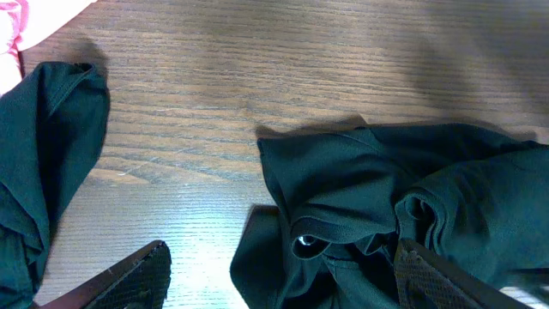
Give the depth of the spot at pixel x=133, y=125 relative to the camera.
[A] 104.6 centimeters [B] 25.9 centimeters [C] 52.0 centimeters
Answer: [B]
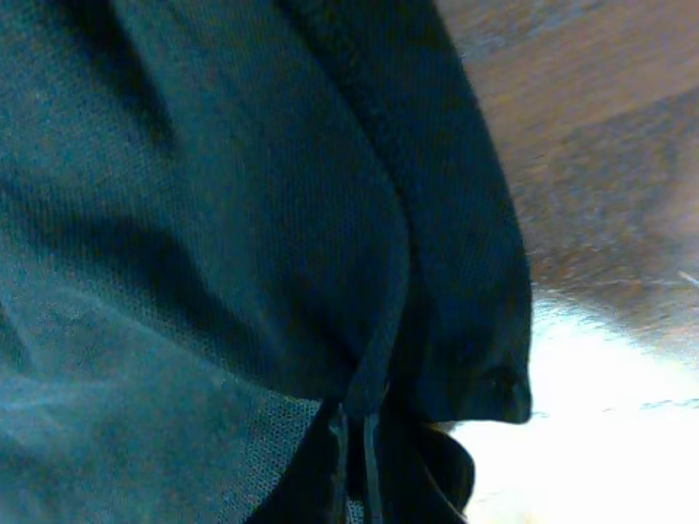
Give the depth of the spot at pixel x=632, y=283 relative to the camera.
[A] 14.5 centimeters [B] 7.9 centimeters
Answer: [B]
